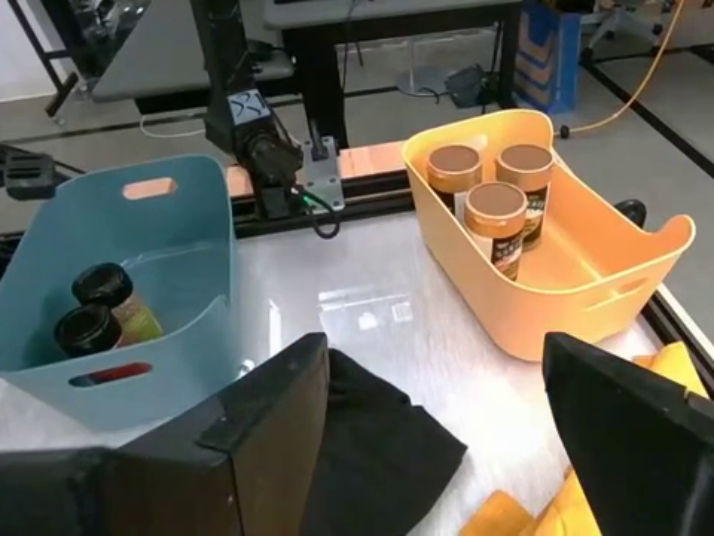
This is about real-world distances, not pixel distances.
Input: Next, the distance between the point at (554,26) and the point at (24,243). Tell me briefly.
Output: approx 2.46 meters
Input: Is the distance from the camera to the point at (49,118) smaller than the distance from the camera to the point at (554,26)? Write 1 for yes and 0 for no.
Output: 0
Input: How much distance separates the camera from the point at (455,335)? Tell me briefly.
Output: I'd say 0.48 meters.
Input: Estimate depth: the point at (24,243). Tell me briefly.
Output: About 0.47 meters from the camera.
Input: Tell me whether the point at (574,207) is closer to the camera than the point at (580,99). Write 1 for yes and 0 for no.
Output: 1
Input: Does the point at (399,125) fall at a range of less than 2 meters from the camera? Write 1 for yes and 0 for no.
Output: 0
